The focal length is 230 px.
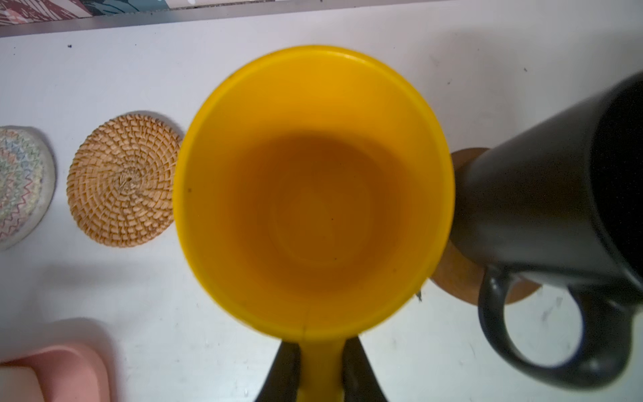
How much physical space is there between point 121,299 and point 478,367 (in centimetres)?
28.0

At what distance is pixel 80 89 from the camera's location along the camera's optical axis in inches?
8.32

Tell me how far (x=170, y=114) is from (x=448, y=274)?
0.865 feet

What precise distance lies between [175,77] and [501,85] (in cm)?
29.0

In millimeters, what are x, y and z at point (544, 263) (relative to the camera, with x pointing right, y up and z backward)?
(98, -27, -99)

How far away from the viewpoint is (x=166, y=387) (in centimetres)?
17.2

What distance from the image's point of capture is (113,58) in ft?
0.705

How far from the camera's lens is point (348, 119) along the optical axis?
0.296 feet

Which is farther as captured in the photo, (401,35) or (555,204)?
(401,35)

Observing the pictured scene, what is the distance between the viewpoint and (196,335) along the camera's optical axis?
176mm

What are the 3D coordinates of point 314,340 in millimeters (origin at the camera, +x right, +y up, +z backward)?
(-2, -36, -62)

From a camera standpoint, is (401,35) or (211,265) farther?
(401,35)

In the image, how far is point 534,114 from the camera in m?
0.188

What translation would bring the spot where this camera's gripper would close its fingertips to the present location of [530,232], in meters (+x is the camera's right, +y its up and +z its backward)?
(0.091, 0.036, -0.003)

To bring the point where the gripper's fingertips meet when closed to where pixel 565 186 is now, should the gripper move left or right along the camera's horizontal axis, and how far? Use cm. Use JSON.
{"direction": "right", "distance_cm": 8.8}

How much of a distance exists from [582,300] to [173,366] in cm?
24.8

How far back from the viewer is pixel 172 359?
174 mm

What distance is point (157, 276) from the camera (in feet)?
0.603

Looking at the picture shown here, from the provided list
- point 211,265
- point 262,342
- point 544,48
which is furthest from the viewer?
point 544,48

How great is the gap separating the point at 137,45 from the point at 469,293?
35.2cm

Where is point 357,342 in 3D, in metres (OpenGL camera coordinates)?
(0.012, -0.043, -0.071)

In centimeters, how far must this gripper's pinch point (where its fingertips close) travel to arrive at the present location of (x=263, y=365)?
11.2

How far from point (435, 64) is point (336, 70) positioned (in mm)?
174

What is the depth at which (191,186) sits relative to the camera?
0.224ft

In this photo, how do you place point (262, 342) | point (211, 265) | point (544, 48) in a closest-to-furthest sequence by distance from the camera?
point (211, 265) → point (262, 342) → point (544, 48)

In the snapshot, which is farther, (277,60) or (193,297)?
(193,297)

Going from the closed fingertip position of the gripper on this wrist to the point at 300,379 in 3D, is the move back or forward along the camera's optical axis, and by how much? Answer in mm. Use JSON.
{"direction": "back", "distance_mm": 31}
